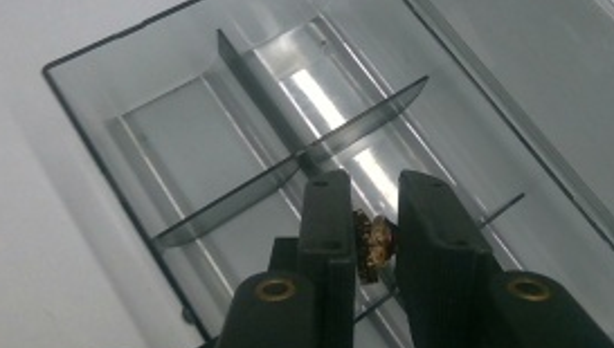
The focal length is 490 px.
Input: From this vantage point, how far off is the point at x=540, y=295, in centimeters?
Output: Approximately 6.7 cm.
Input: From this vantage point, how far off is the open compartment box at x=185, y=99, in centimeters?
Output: Approximately 20.6 cm.
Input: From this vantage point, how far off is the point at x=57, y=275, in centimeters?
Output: Approximately 17.8 cm.
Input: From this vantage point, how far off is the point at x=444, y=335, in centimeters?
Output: Approximately 7.5 cm.
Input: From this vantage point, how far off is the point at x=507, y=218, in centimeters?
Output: Approximately 19.6 cm.
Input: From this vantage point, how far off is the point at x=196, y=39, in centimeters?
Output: Approximately 18.8 cm.
